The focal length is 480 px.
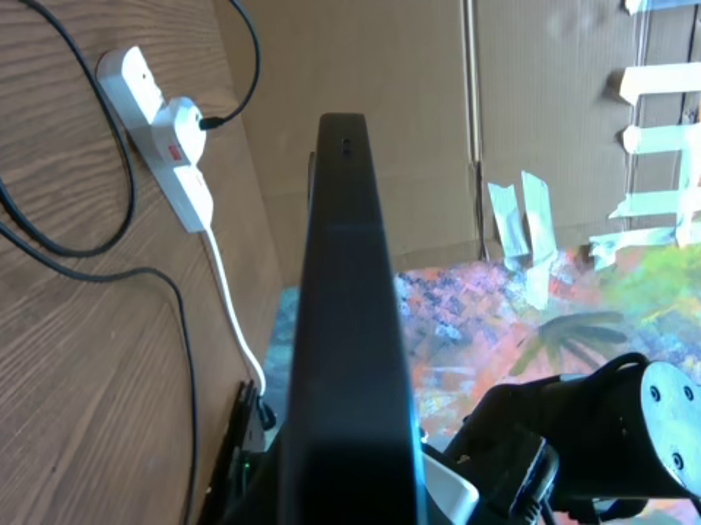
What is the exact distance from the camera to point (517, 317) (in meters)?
1.120

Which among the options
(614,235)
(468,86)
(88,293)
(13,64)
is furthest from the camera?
(614,235)

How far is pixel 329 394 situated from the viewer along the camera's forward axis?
0.058 metres

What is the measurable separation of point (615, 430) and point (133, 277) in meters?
0.380

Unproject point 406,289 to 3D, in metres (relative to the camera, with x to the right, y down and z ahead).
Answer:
(0.127, 0.061, 1.078)

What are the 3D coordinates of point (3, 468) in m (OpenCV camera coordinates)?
(-0.189, 0.112, 0.252)

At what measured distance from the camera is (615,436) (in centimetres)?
20.5

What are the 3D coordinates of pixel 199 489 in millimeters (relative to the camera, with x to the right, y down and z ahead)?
(-155, 232, 480)

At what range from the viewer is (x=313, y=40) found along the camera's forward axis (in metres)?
0.847

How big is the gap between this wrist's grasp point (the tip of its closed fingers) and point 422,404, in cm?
120.0

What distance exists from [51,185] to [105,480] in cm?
21.3

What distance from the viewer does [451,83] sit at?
885mm

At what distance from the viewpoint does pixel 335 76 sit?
87.5 centimetres

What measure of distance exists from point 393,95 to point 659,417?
0.789 m

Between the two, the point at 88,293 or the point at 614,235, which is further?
the point at 614,235

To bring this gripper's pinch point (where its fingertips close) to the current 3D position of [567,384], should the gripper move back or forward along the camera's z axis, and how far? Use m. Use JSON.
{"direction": "forward", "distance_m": 0.149}

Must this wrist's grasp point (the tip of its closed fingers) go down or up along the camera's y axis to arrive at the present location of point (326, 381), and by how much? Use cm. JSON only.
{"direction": "up", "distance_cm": 1.9}

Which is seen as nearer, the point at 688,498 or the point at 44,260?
the point at 688,498

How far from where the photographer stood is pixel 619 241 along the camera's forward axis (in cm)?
103.4

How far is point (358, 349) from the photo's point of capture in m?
0.063

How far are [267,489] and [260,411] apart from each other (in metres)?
0.616

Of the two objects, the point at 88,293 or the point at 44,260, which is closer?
the point at 44,260

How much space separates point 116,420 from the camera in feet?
1.183

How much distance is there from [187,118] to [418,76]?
54.6 cm

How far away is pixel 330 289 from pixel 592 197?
41.52 inches

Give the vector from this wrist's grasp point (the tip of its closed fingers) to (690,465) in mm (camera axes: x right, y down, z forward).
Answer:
(144, 52, 103)

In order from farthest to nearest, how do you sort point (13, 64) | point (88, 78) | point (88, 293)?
1. point (88, 78)
2. point (88, 293)
3. point (13, 64)
